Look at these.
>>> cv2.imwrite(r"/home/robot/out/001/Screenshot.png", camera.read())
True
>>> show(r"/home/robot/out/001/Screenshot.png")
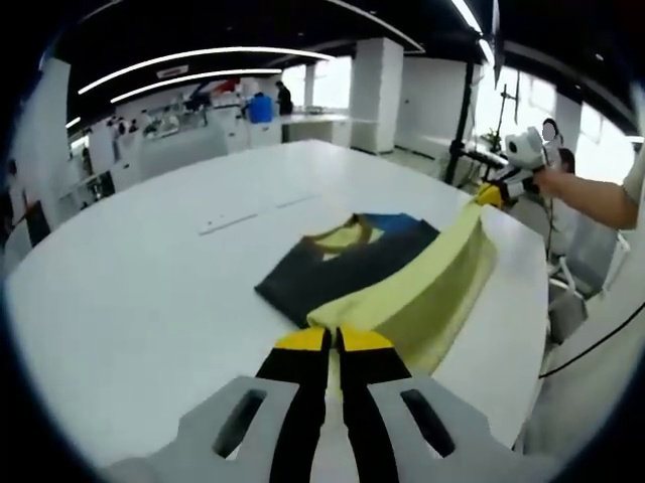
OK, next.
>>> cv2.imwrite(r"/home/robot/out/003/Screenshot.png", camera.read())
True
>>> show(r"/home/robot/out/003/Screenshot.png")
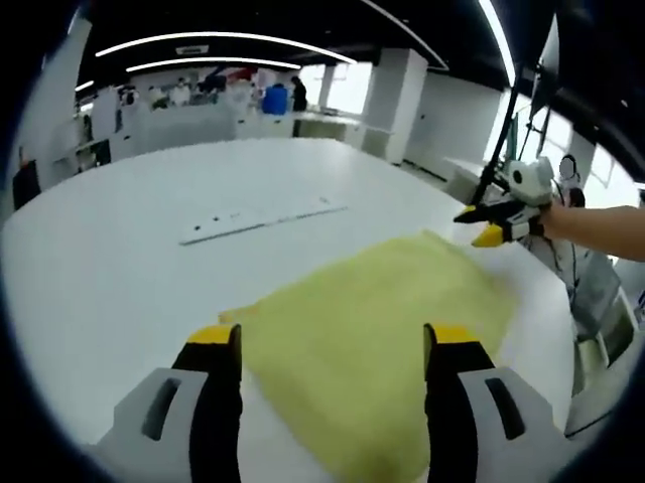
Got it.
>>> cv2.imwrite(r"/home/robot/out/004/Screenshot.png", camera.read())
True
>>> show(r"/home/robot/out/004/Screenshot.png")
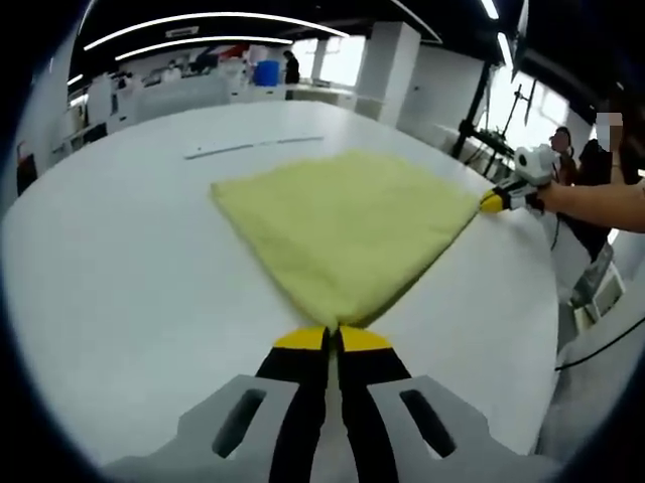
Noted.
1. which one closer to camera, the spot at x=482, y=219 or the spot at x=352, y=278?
The spot at x=352, y=278
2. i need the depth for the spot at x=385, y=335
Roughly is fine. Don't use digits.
One hundred thirty-four millimetres
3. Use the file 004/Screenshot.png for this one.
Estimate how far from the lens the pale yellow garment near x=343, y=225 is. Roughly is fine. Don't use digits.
Two hundred ten millimetres
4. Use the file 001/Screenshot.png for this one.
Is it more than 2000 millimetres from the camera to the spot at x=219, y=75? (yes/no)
Yes
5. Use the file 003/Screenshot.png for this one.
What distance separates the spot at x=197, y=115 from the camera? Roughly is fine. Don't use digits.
Six hundred thirty-nine millimetres
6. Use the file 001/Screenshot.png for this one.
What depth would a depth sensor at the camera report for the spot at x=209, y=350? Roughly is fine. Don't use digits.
One hundred ninety-one millimetres
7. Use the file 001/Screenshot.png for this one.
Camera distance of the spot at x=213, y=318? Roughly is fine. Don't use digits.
Two hundred twenty-eight millimetres
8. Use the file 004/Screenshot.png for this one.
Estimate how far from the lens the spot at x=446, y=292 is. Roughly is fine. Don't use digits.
One hundred seventy-two millimetres
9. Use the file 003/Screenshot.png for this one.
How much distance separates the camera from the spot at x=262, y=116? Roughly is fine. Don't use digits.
One thousand nine hundred two millimetres
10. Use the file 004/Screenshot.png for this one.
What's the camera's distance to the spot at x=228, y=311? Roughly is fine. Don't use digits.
One hundred thirty-two millimetres
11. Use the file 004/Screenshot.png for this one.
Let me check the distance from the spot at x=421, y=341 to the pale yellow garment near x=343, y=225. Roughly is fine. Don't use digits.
One hundred twenty-nine millimetres
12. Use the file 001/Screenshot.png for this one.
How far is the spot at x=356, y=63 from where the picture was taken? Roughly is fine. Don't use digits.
Three thousand two hundred one millimetres
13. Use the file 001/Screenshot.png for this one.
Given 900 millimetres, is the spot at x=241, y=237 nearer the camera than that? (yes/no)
Yes
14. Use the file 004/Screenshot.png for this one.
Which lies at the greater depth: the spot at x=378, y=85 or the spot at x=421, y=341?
The spot at x=378, y=85
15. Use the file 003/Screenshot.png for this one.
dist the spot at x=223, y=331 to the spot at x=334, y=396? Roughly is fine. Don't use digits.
One hundred one millimetres
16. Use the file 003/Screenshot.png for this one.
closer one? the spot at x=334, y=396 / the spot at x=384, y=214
The spot at x=334, y=396
